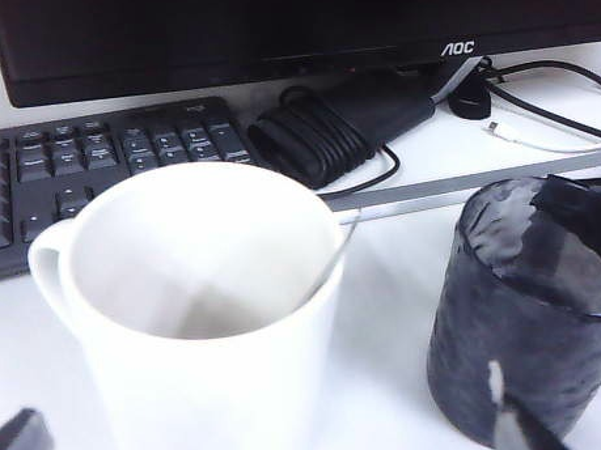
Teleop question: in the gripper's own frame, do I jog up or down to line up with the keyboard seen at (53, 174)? down
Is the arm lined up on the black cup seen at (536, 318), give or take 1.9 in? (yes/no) no
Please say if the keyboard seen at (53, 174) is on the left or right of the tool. left
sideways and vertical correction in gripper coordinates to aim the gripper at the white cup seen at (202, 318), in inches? left 1.6 in, down 3.4 in
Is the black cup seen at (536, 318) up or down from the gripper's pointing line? down
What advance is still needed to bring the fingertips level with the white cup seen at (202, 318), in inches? about 4.7 in
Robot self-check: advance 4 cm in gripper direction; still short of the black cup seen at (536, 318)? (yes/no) yes
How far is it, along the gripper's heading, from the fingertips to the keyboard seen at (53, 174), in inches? about 10.2 in
